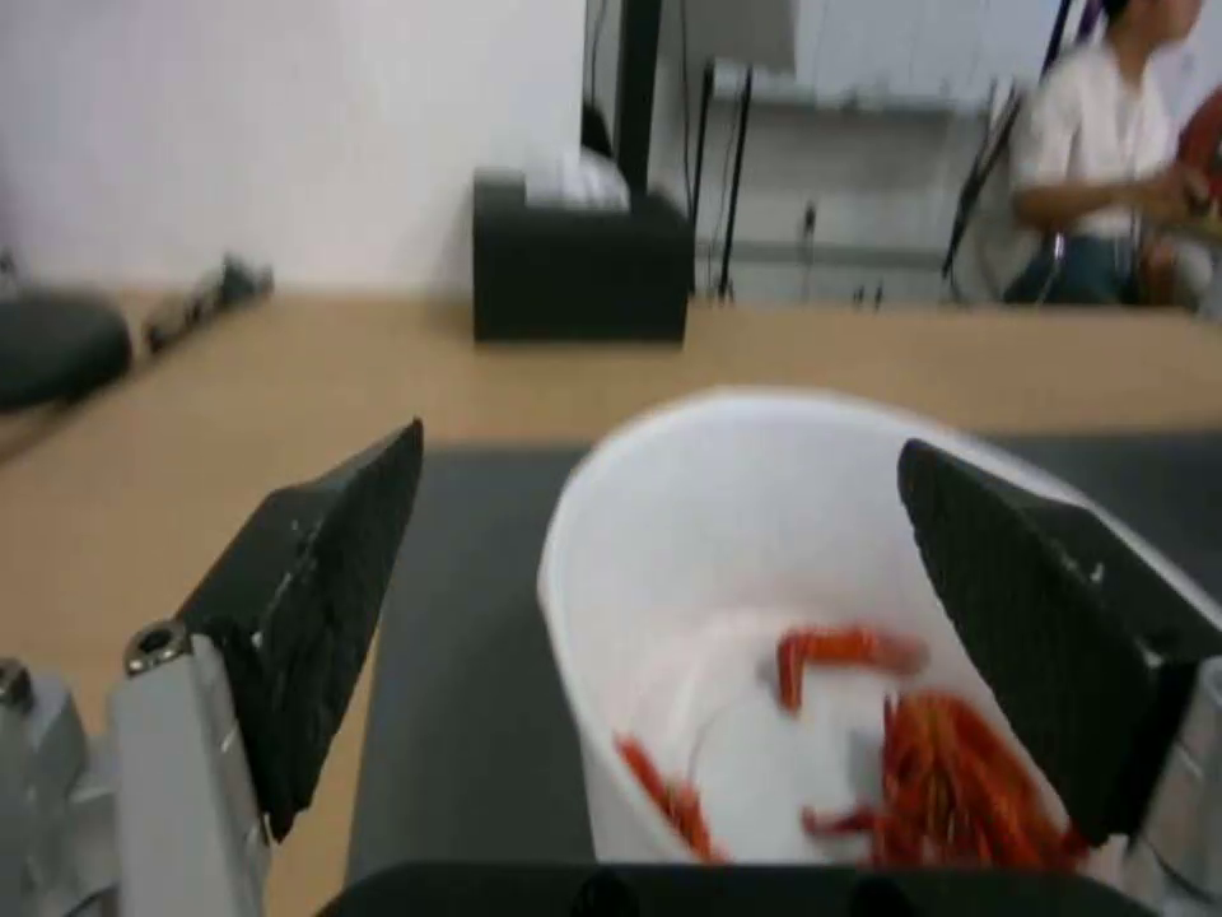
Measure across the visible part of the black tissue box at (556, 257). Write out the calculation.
Real size ≈ 20.0 cm
Edge pixels: (473, 257), (692, 259)
Size in the image = √((692 - 473)² + (259 - 257)²) = 219 px
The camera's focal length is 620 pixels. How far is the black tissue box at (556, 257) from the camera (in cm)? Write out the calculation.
Depth = focal length · real size / size in the image = 620 · 20.0 / 219 = 56.6 cm
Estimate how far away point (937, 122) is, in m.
3.013
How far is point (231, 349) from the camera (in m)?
0.529
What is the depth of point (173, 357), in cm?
51.1
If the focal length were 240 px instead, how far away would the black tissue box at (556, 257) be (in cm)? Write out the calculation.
Depth = focal length · real size / size in the image = 240 · 20.0 / 219 = 21.9 cm
